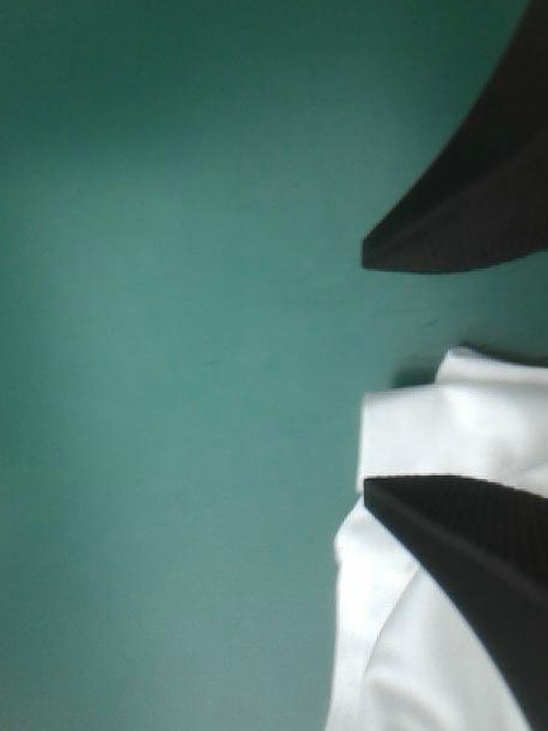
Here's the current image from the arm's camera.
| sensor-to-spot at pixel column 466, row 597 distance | 80 millimetres |
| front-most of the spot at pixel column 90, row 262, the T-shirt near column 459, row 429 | the T-shirt near column 459, row 429 |
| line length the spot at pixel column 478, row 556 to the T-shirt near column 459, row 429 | 103 millimetres |
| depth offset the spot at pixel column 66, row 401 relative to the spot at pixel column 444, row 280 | 94 millimetres |
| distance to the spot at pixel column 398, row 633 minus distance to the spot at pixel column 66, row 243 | -76 millimetres |
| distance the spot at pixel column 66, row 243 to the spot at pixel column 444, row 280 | 164 millimetres |
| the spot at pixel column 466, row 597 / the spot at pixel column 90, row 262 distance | 217 millimetres |
